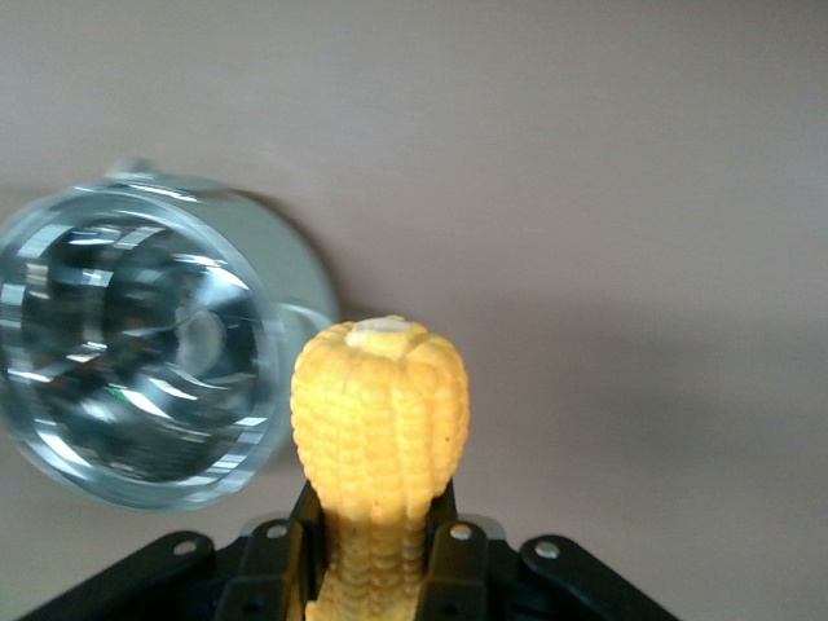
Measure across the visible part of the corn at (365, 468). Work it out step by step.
Actual size ≈ 4.1 cm
Endpoints: (304, 468), (456, 468)
Size in the image = 456 - 304 = 152 px
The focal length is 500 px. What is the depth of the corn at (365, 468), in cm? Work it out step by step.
Depth = focal length · actual size / size in the image = 500 · 4.1 / 152 = 13.5 cm
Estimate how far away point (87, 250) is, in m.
0.38
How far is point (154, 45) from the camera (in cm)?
43.5
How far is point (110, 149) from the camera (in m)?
0.46
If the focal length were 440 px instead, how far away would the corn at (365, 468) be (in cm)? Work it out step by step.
Depth = focal length · actual size / size in the image = 440 · 4.1 / 152 = 11.9 cm
